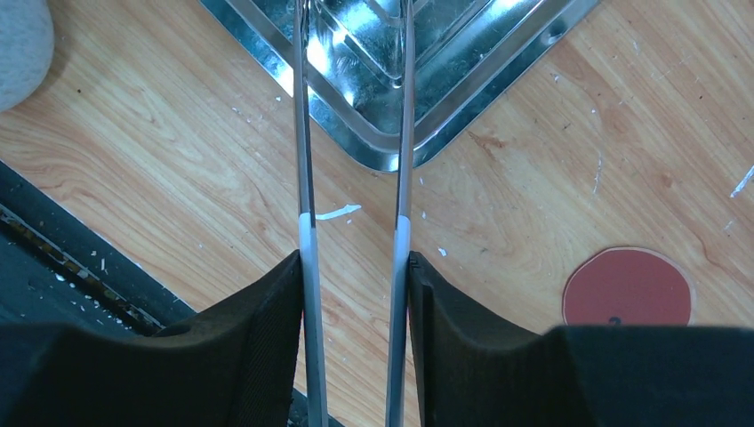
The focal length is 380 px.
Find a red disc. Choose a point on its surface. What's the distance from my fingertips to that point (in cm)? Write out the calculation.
Where the fingertips would meet: pixel (358, 261), depth ≈ 14.9 cm
Red disc: pixel (629, 286), depth ≈ 24.3 cm
Forward = object depth − fingertip depth = 24.3 − 14.9 = 9.4 cm
Right of the fingertips ≈ 17.0 cm
Down from the fingertips ≈ 2.9 cm
Total distance = √(forward² + right² + down²) = √(9.4² + 17.0² + 2.9²) = 19.6 cm
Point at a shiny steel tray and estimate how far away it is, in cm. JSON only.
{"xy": [483, 37], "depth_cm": 21.0}
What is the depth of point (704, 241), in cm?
23.7
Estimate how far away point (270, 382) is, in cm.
9.7
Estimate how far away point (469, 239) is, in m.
0.24
